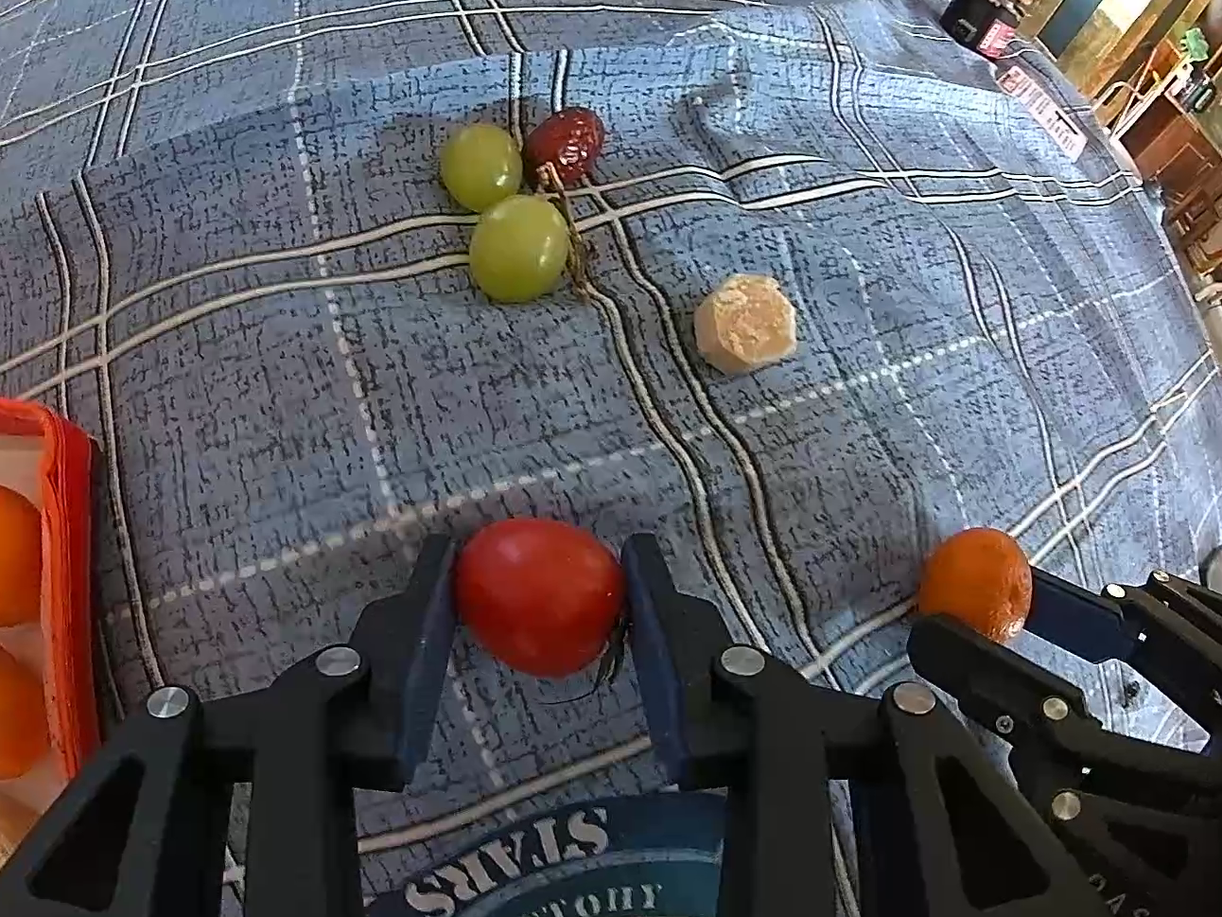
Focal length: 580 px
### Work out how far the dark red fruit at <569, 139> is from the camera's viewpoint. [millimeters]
Approx. 159 millimeters.

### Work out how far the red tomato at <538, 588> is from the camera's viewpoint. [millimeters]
Approx. 103 millimeters.

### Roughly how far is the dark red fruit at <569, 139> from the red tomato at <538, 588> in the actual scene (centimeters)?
Approx. 12.5 centimeters.

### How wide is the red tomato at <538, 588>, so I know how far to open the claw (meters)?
Approx. 0.033 meters.

